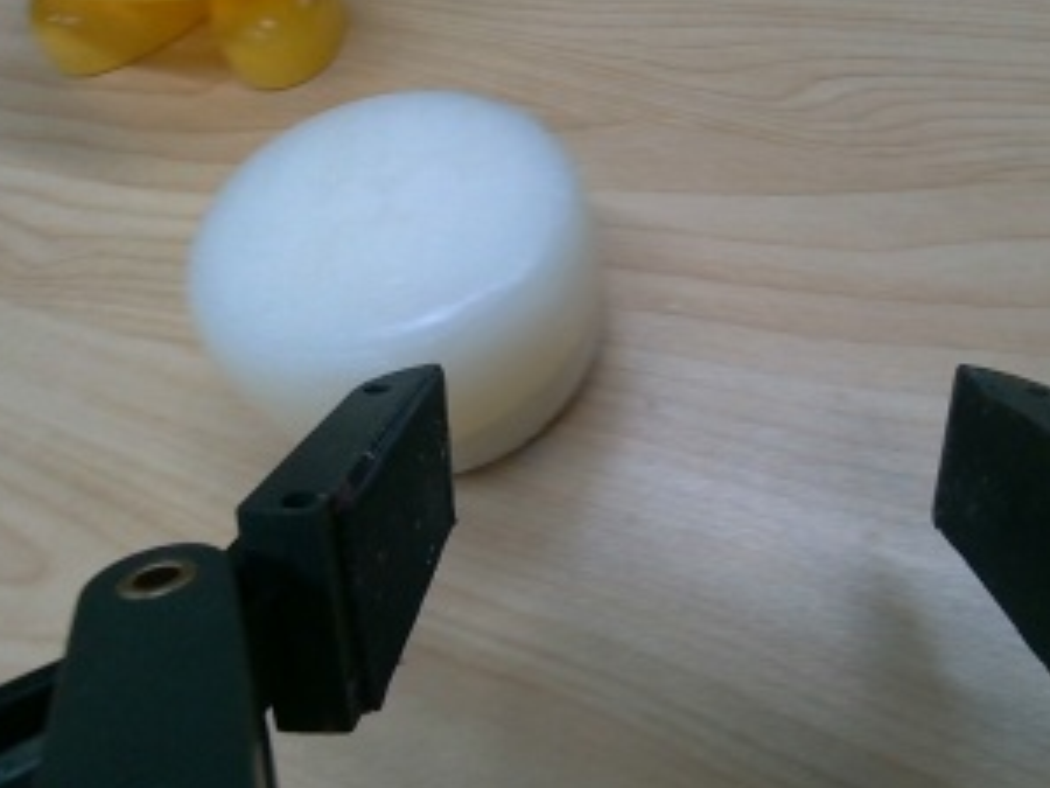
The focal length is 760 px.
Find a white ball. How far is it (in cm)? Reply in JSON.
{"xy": [393, 253], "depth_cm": 11.3}
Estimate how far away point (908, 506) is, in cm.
12.3
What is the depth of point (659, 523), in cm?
12.5
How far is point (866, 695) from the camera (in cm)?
10.9
